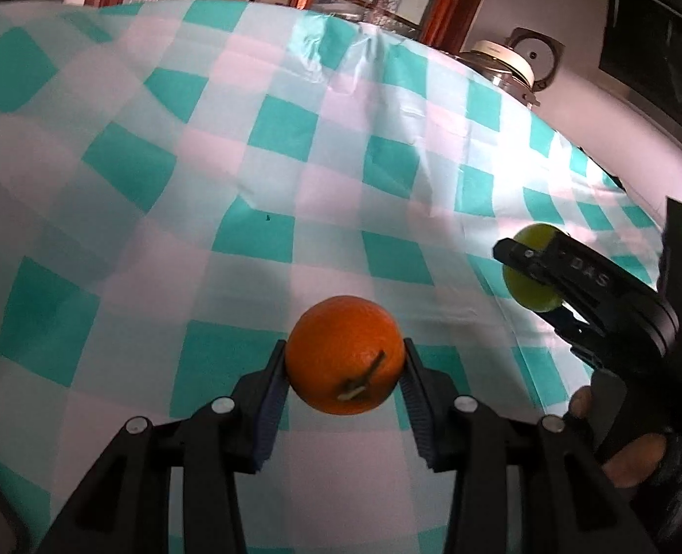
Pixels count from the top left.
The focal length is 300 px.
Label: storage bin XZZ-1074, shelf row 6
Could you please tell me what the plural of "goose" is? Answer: Geese
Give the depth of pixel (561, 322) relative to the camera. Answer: I'd estimate 18.6 cm.
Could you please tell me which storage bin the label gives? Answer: The label gives storage bin XZZ-1074.
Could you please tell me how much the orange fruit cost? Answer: I'm sorry, but the photo doesn't show what it cost.
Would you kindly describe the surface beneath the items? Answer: It is covered with a teal, white and pale pink checked cloth.
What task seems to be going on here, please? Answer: Picking up fruit with grippers
